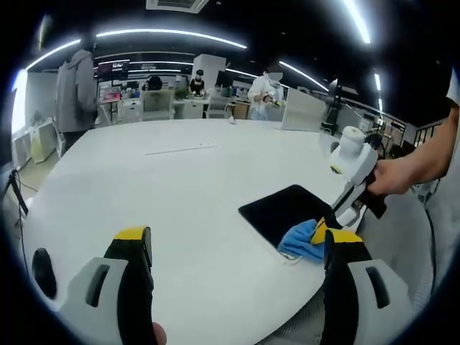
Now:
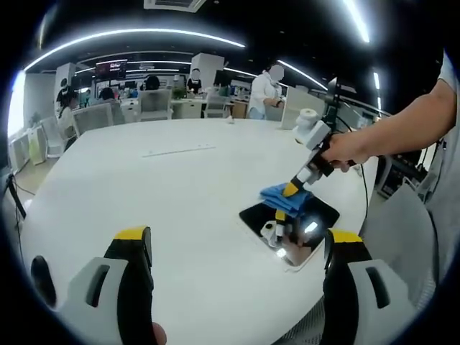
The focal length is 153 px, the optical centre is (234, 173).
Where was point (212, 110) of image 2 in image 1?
[214, 110]
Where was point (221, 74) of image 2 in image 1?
[222, 75]
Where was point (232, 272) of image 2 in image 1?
[232, 264]
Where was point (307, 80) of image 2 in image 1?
[309, 81]
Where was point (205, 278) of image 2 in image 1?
[206, 269]
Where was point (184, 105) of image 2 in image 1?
[186, 105]
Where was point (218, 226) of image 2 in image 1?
[218, 221]
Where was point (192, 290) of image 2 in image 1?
[193, 280]
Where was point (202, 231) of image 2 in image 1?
[203, 225]
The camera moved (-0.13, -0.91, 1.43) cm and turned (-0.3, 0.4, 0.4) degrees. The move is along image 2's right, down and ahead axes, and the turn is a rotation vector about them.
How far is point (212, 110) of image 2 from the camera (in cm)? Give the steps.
Same point in image 1: (214, 110)
Lens distortion: too large to triangulate
Estimated depth: about 285.1 cm
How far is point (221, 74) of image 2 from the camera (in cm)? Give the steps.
Same point in image 1: (222, 75)
Lens distortion: too large to triangulate
Estimated depth: about 279.2 cm
